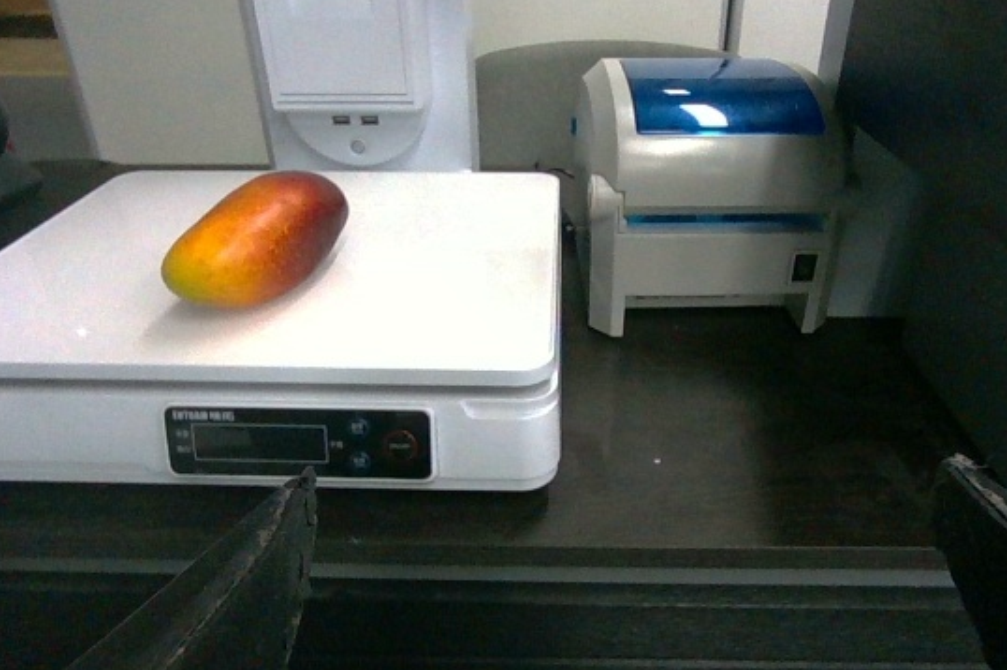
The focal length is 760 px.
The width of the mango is 6.0 cm.
